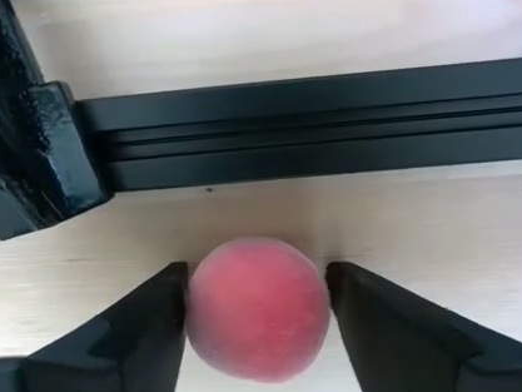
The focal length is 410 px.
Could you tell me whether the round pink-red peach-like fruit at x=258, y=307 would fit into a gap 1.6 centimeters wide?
no

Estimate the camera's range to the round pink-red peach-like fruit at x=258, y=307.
The depth is 8.6 centimeters.

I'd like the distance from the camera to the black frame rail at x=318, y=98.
Close to 9.0 centimeters.

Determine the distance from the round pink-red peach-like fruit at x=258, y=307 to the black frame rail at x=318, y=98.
Around 4.8 centimeters, point to point.

